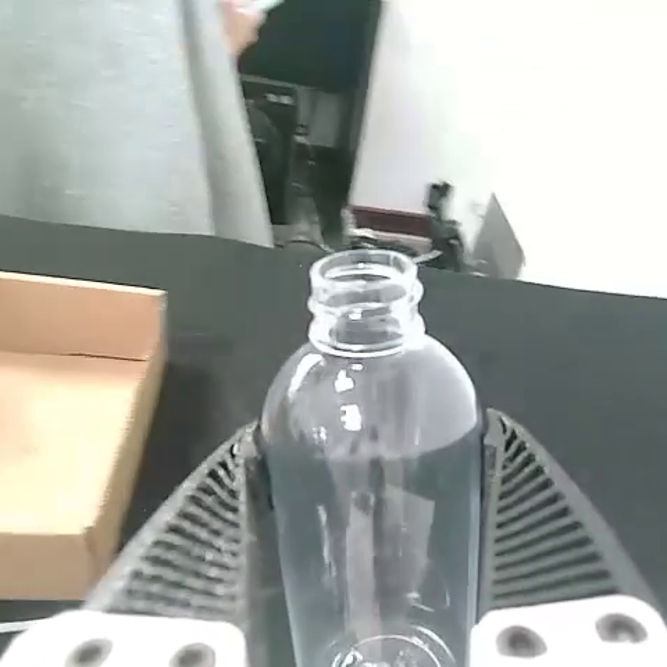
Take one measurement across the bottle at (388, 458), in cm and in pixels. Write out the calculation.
True span ≈ 4.1 cm
Endpoints: (266, 458), (480, 458)
Span in the image = 480 - 266 = 214 px
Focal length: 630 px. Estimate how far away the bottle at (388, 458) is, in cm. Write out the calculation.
Depth = focal length * true span / span in the image = 630 * 4.1 / 214 = 12.1 cm
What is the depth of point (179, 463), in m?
0.315
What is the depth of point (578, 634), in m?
0.075
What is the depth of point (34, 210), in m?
0.613
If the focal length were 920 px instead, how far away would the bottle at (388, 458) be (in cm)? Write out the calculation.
Depth = focal length * true span / span in the image = 920 * 4.1 / 214 = 17.6 cm
